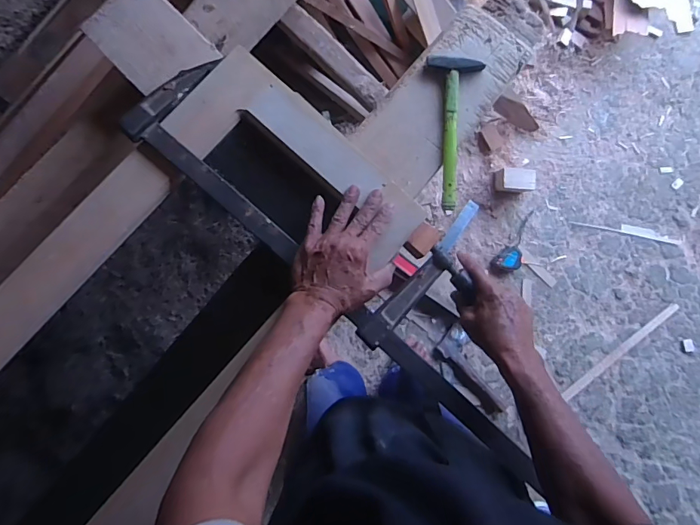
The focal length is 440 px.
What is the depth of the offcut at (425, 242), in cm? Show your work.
Opposite edges: (435, 227), (410, 253)
Actual span ≈ 4.9 cm
Span in pixels = √((435 - 410)² + (253 - 227)²) = 36 px
Depth = focal length × actual span / span in pixels = 440 × 4.9 / 36 = 59.9 cm
